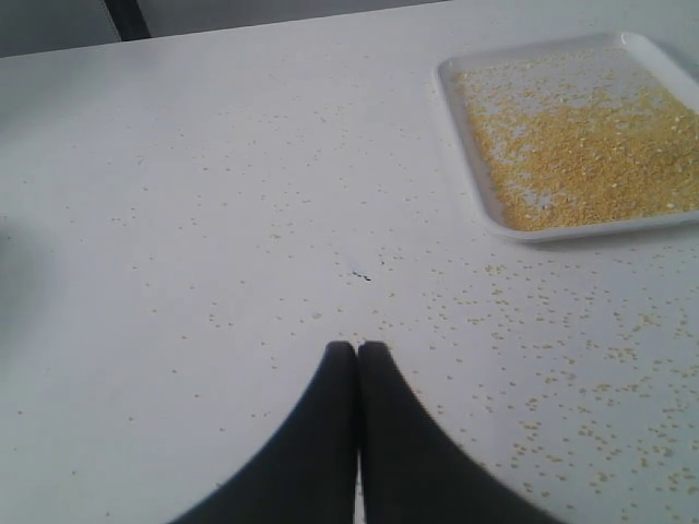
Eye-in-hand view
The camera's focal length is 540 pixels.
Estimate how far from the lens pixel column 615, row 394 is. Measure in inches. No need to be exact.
Roughly 10 in from the viewpoint.

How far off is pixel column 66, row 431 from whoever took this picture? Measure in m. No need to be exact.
Close to 0.28 m.

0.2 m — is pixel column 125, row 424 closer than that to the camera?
No.

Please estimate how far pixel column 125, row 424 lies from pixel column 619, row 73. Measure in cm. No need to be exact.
approx 46 cm

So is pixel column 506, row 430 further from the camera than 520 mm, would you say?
No.

